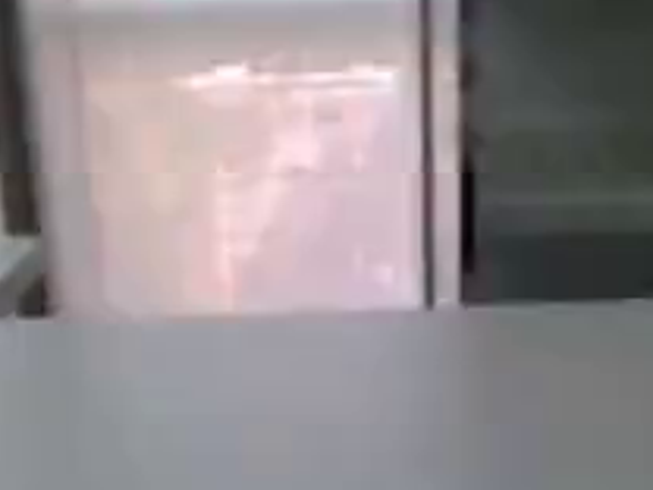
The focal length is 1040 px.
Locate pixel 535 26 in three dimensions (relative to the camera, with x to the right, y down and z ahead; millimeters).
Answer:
(294, -305, 1473)

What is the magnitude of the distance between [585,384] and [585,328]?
8.1cm

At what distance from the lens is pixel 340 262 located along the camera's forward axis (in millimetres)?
1801

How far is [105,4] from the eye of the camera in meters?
1.733

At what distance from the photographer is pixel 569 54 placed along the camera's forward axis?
4.863 ft

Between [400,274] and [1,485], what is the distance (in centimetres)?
140.0

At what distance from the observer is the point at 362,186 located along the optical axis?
5.793ft

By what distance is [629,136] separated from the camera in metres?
1.449

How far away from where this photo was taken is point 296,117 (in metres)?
1.749

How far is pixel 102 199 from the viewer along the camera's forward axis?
5.931 ft

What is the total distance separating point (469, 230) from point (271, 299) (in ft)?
2.682

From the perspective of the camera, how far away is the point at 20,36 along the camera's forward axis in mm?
1750

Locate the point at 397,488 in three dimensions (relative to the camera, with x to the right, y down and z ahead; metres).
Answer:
(0.028, 0.097, 0.408)

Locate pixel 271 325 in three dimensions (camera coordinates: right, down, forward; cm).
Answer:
(-3.1, 4.7, 60.0)

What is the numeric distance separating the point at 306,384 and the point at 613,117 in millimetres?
1107

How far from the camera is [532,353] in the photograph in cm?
54.1
